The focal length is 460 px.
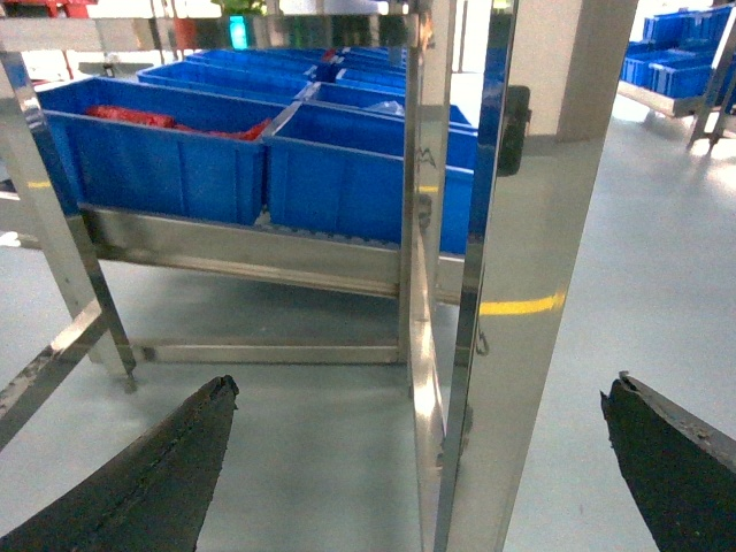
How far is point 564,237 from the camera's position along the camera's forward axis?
0.185 m

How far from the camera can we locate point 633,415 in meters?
0.089

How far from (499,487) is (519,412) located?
0.063 metres

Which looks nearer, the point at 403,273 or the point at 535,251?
the point at 535,251

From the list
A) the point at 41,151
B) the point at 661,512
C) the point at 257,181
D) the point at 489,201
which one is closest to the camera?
the point at 661,512

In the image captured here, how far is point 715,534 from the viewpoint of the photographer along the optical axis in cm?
7.1

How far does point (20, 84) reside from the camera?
63.9cm

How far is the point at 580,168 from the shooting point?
0.561ft

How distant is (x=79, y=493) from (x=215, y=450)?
27 mm

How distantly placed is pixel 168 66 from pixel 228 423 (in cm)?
147.1

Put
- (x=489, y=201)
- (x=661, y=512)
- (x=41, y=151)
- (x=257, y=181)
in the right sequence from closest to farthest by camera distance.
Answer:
(x=661, y=512) → (x=489, y=201) → (x=41, y=151) → (x=257, y=181)

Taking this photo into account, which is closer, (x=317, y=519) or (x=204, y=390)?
(x=204, y=390)

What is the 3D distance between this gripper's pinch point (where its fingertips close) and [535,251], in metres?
0.111

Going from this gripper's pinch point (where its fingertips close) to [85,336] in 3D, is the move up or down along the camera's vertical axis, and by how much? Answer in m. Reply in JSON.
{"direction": "down", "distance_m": 0.060}

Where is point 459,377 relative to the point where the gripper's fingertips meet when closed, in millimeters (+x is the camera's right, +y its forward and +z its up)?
(35, 140, -25)

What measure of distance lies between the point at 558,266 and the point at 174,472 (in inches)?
6.41

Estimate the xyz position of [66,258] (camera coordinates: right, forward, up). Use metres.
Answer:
(-0.509, 0.756, 0.047)

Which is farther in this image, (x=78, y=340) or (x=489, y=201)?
(x=78, y=340)

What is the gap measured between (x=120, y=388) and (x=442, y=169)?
29.89 inches

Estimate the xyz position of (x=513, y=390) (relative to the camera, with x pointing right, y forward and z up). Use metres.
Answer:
(0.068, 0.228, -0.052)

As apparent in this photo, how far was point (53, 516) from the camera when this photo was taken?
6.5 cm

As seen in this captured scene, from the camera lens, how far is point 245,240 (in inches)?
33.96

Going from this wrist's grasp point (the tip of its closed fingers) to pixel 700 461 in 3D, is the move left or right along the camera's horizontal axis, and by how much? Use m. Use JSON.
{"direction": "right", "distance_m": 0.042}

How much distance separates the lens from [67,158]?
2.728 ft

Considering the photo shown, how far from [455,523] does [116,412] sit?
0.800 meters

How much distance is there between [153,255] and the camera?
89.0 centimetres

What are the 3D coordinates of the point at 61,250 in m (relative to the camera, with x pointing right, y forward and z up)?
(-0.511, 0.748, 0.059)
